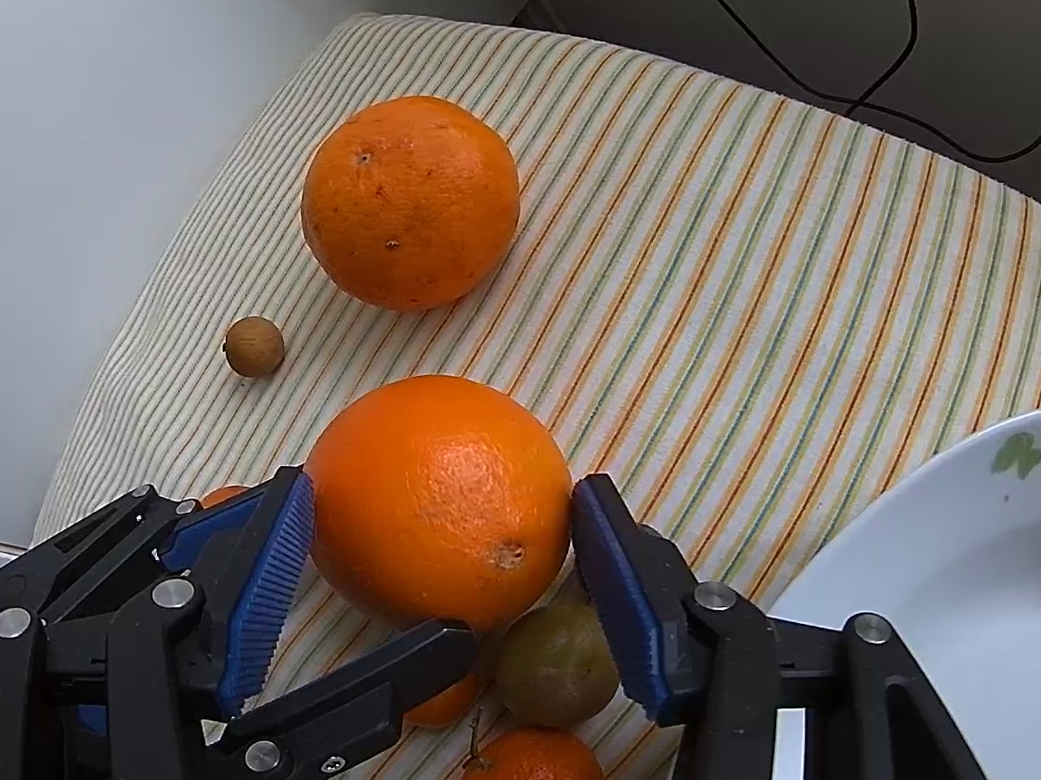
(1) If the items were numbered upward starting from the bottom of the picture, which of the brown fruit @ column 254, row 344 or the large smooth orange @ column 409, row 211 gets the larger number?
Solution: the large smooth orange
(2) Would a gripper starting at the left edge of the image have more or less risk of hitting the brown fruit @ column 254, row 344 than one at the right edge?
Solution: more
